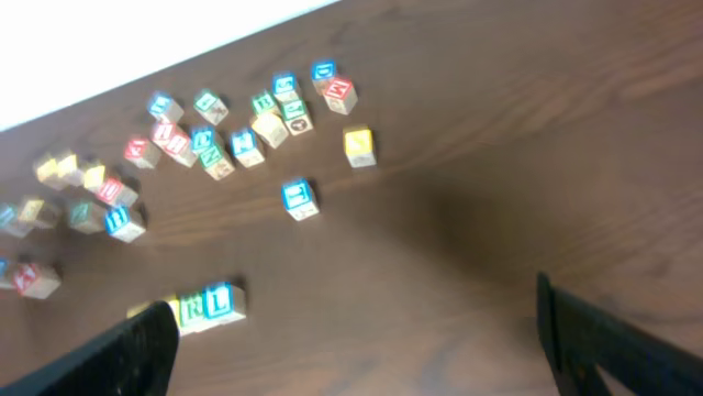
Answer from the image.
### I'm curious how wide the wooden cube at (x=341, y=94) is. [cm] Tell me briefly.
Roughly 3.9 centimetres.

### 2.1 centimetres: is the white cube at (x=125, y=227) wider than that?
Yes.

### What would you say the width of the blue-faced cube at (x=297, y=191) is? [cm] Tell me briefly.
The blue-faced cube at (x=297, y=191): about 3.4 centimetres.

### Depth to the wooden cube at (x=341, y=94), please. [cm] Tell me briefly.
Looks like 44.6 centimetres.

